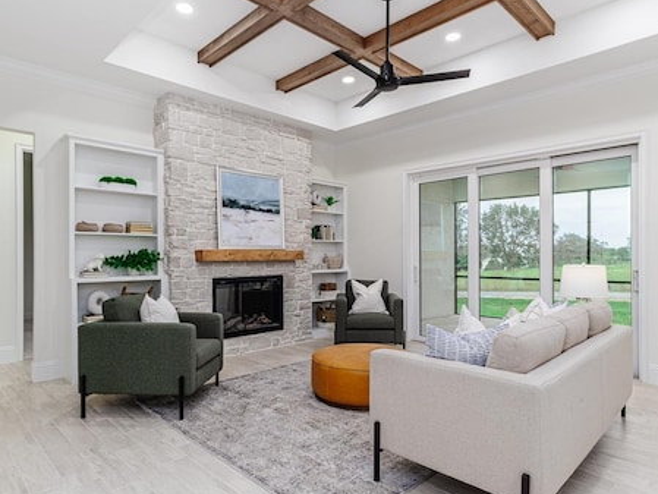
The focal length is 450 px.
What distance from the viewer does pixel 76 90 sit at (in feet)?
14.5

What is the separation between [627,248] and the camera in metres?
4.40

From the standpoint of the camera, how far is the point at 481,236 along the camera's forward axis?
5.45m

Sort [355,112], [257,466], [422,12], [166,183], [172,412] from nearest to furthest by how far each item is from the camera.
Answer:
1. [257,466]
2. [172,412]
3. [422,12]
4. [166,183]
5. [355,112]

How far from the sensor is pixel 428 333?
2.32m

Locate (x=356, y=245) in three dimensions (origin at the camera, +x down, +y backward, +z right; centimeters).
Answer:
(-2, -673, 41)

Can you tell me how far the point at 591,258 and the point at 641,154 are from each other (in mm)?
1081

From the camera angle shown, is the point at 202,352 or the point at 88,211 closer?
the point at 202,352

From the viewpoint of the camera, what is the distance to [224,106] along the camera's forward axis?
5.18m

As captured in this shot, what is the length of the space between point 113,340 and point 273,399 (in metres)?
1.30

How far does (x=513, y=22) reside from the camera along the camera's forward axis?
4178 millimetres

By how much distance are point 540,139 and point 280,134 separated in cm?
306

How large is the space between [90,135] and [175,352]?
8.85 ft

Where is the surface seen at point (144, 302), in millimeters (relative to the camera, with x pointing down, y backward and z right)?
(446, -3520, -1478)

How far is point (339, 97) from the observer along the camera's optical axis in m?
6.03

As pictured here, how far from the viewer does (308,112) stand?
5.89 m

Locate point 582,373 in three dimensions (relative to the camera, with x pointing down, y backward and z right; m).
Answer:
(0.60, -2.16, 1.21)

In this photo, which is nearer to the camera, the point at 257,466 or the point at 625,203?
the point at 257,466

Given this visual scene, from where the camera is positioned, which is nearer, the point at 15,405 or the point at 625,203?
the point at 15,405

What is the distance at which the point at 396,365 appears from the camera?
87.6 inches

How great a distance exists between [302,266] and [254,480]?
149 inches

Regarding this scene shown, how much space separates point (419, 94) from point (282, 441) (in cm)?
411

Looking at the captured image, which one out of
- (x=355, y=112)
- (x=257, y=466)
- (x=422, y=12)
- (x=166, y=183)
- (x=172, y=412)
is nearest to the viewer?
(x=257, y=466)
